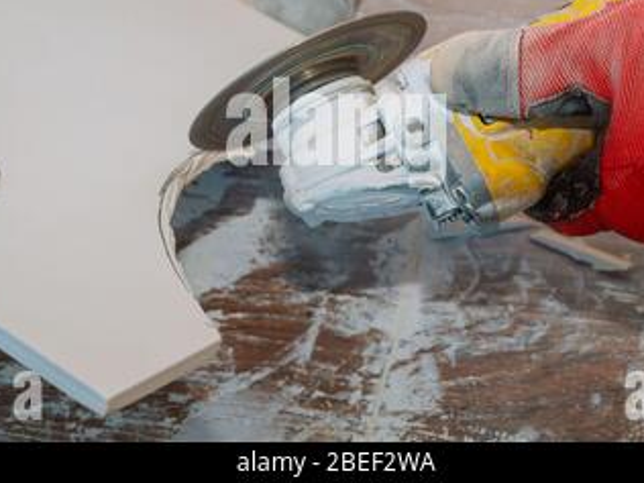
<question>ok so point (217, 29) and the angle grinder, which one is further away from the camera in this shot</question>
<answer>Point (217, 29)</answer>
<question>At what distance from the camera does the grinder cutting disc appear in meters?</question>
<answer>About 0.887 meters</answer>
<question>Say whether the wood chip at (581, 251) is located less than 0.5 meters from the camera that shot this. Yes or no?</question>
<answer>No</answer>
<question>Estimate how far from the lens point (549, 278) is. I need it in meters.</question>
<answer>About 0.963 meters</answer>
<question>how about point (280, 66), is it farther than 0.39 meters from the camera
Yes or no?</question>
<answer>Yes</answer>
